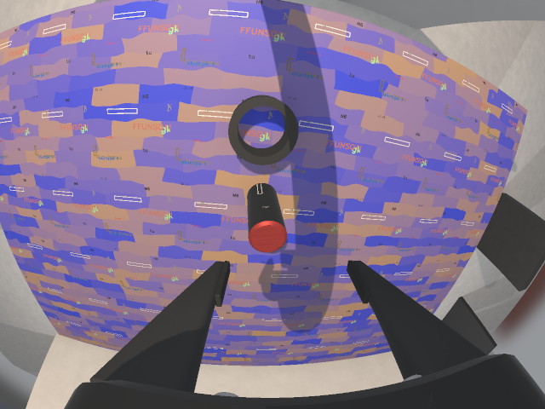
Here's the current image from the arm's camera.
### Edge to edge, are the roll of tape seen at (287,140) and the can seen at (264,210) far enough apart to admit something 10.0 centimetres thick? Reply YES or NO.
NO.

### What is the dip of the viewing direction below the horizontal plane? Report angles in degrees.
61

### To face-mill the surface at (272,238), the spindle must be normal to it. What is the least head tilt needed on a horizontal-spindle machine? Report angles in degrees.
90

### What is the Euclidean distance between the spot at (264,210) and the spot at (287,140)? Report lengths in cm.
11.1

